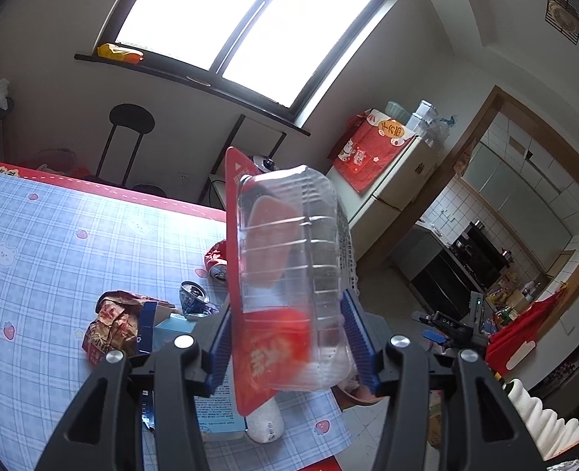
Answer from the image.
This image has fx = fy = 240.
depth from camera for the crumpled snack wrapper near x=111, y=326 232 mm.
depth from camera for the blue carton near x=217, y=413 224 mm.
depth from camera for the spot at pixel x=205, y=332 92 mm.
depth from camera for the spot at pixel x=348, y=180 1649 mm.
depth from camera for the spot at pixel x=410, y=292 3012 mm.
depth from camera for the spot at pixel x=126, y=142 1044 mm.
